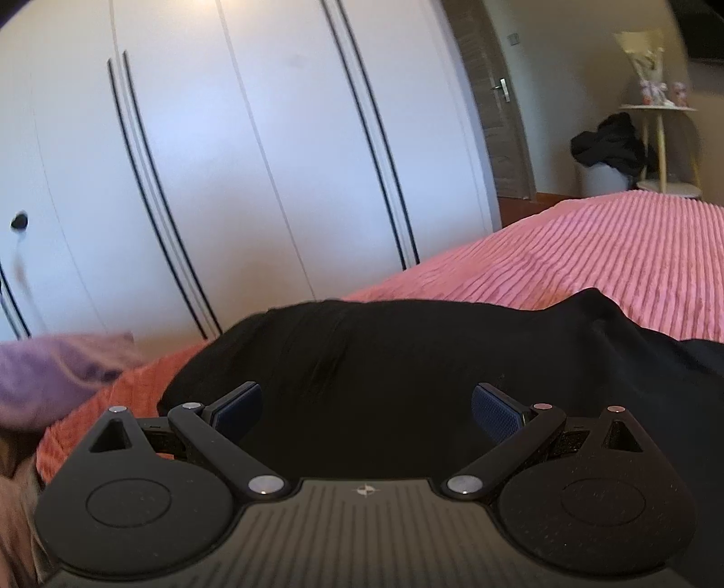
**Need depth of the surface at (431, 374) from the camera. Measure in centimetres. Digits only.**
22

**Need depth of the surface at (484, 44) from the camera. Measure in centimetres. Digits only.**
210

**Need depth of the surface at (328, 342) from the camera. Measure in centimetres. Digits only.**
26

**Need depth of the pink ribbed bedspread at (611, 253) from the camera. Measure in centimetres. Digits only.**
34

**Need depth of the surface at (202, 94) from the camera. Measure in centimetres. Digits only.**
96

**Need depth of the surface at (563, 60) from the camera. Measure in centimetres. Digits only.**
158

